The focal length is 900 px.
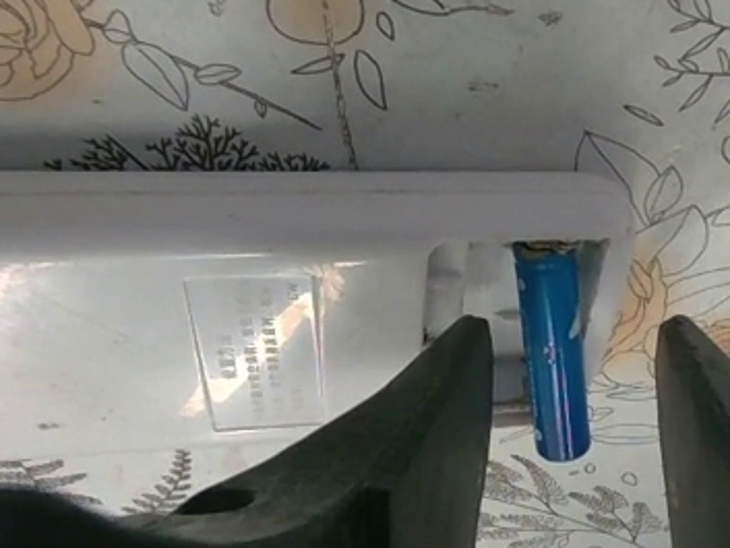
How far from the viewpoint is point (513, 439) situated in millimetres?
202

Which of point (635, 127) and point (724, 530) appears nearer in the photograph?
point (724, 530)

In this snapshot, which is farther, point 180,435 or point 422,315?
point 180,435

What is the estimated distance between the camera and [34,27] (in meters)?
0.127

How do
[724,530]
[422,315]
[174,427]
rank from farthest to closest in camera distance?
1. [174,427]
2. [422,315]
3. [724,530]

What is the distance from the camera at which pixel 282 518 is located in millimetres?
72

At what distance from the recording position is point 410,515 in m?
0.082

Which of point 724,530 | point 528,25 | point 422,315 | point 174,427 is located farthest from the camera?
point 174,427

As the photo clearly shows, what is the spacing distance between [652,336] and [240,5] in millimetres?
103

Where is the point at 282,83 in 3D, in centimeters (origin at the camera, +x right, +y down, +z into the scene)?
(-1.1, -2.7, 13.2)

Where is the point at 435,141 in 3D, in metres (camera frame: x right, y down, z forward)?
(0.011, -0.021, 0.140)

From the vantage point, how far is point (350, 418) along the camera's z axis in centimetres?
10.4

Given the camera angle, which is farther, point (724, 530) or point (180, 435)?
point (180, 435)

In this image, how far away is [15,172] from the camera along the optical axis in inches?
5.49

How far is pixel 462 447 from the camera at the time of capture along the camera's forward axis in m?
0.112

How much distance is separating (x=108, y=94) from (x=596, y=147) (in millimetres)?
72

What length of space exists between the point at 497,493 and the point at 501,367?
0.213 feet

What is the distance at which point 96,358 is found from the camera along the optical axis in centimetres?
15.3

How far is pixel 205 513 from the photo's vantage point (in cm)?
7.7

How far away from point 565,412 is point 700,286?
41 millimetres

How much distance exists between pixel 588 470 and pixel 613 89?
0.368 ft

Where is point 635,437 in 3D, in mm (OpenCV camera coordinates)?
(63, 39, 204)

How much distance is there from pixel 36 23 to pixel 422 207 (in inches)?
2.18
